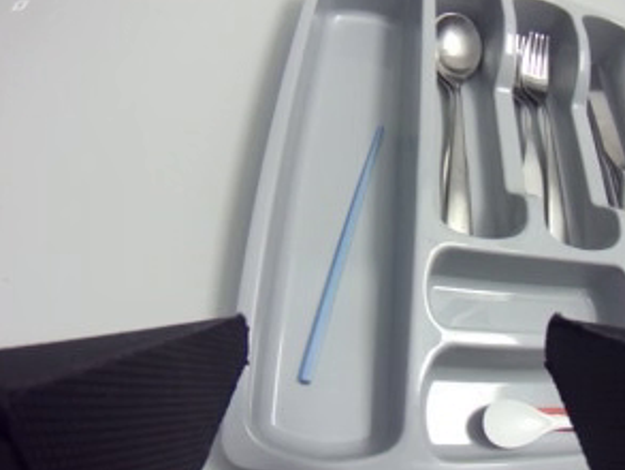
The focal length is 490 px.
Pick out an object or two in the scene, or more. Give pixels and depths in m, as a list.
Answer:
- grey drawer organizer (316, 122): 0.327 m
- blue straw (342, 255): 0.282 m
- white spoon (513, 421): 0.235 m

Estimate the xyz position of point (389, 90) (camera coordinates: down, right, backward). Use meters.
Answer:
(-0.107, 0.055, -0.346)

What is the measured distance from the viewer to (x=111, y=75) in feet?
1.123

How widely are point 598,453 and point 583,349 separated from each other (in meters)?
0.021

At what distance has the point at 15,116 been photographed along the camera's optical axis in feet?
1.058

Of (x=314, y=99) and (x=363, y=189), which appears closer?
(x=363, y=189)

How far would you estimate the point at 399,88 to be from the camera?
345 millimetres

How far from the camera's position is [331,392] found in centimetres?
25.0

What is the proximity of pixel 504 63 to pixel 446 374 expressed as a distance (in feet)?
0.733

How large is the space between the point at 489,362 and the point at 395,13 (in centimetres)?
28.5

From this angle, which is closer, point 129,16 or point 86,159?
point 86,159

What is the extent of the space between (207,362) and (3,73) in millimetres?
390

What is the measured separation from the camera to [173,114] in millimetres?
327

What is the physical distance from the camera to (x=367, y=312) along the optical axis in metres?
0.270

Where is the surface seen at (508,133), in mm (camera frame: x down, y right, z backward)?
(-69, 132, -305)

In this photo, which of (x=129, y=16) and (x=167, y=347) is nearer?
(x=167, y=347)

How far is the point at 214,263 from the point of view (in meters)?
0.281

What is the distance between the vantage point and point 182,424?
3.13 inches
